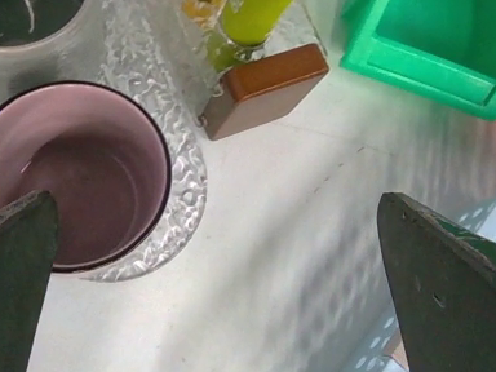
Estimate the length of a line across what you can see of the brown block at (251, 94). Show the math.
True span ≈ 7.7 cm
Endpoints: (204, 110), (328, 69)
Span in pixels = √((328 − 204)² + (110 − 69)²) = 131 px
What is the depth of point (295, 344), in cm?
33.8
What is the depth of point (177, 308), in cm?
32.9
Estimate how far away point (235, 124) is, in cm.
34.1
